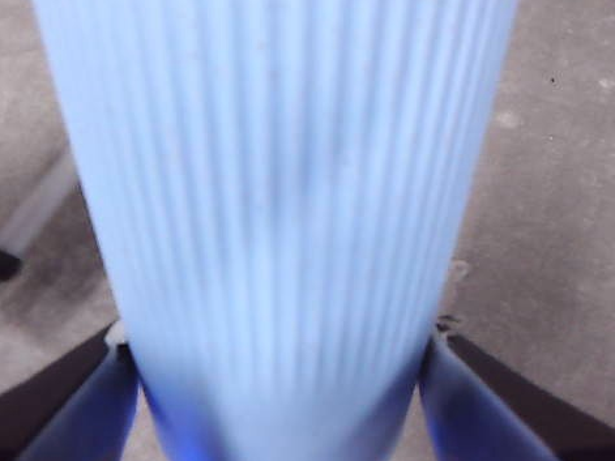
### What's the z-distance of pixel <410, 152> from the camera?
Somewhere near 7.2 cm.

### How far does pixel <136, 58> sit from pixel <528, 303>?
~35.6 cm

### Let me know whether pixel <528, 303> is farther from the camera than 80 cm.
no

### how far away is pixel <136, 58> from the camera in this shot
Maybe 6.3 cm.

### I'd like the distance from the camera to pixel <366, 274>.
About 8.1 cm from the camera.

### How far does pixel <97, 368> sit from pixel <366, 274>?
About 5.0 cm.

### What's the range from the camera to pixel <538, 443>?
It's roughly 8.3 cm from the lens.

### Give the depth of pixel <302, 111> relative to the camera.
It's 6.4 cm away.

